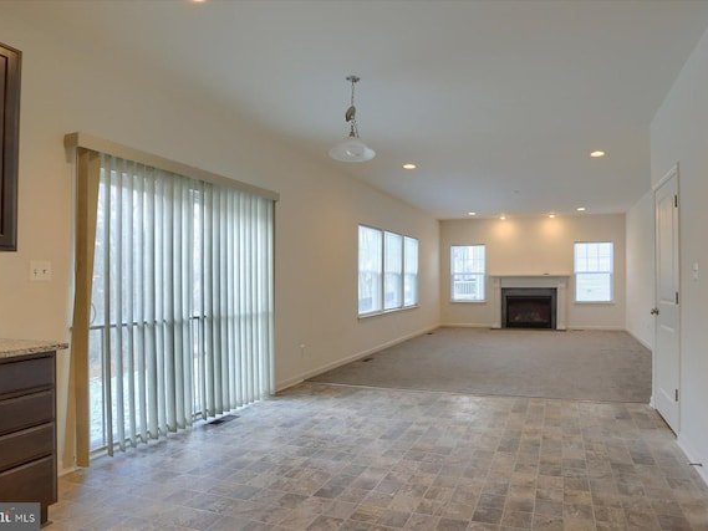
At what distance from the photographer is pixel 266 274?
5028 mm

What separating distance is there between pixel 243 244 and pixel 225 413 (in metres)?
1.56

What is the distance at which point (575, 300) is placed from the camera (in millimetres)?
11559

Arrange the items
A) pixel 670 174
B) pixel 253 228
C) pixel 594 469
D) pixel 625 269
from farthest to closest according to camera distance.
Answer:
pixel 625 269, pixel 253 228, pixel 670 174, pixel 594 469

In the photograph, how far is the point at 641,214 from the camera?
9091 millimetres

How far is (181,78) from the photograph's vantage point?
362cm

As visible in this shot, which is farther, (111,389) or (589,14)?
(111,389)

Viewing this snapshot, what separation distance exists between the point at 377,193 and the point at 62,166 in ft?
18.2

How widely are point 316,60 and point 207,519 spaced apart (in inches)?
113

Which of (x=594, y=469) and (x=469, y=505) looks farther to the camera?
(x=594, y=469)

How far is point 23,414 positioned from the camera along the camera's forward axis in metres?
2.28

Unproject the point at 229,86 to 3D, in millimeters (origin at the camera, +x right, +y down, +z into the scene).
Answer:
(-963, -1387, 3779)

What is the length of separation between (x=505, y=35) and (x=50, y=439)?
133 inches

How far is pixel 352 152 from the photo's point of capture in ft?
11.7

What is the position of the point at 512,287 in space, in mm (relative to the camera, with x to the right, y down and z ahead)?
(3842, 543, 11906)

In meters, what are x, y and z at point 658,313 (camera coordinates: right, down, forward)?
(2.63, 0.42, 4.24)

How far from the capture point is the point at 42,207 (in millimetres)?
2901

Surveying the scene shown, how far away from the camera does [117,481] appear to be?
293 cm

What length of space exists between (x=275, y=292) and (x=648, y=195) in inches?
272

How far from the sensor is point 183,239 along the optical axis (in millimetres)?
3911

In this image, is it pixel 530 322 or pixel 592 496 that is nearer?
pixel 592 496

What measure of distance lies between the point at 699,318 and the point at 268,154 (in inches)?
156

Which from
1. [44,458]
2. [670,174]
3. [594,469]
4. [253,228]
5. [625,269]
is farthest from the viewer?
[625,269]
